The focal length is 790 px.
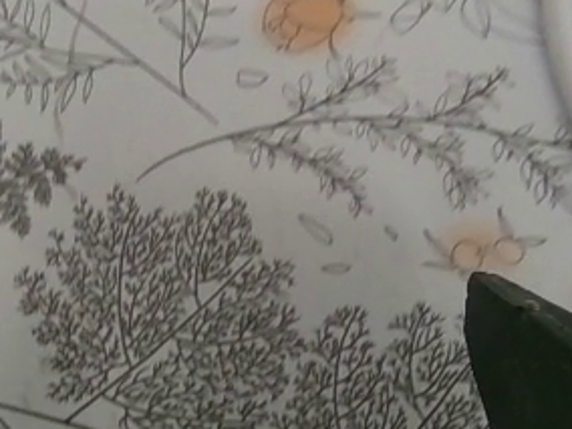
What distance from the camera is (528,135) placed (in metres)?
0.184

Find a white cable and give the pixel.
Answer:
[562,45]

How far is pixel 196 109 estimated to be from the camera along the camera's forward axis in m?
0.184

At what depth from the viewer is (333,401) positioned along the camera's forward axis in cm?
16.9

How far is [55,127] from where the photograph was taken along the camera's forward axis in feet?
0.597

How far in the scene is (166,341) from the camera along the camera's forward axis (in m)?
0.171

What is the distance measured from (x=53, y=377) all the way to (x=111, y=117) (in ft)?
0.199

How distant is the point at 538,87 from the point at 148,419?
0.116 meters

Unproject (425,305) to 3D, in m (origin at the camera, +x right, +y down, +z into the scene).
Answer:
(0.030, 0.019, 0.175)

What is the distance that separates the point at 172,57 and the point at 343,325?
0.244ft

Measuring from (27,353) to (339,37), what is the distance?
10.2 centimetres

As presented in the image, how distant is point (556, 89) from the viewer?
0.614 ft

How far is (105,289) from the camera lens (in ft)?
0.570

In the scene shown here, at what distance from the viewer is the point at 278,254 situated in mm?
176

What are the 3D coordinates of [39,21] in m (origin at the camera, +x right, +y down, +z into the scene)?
(-0.061, -0.048, 0.188)
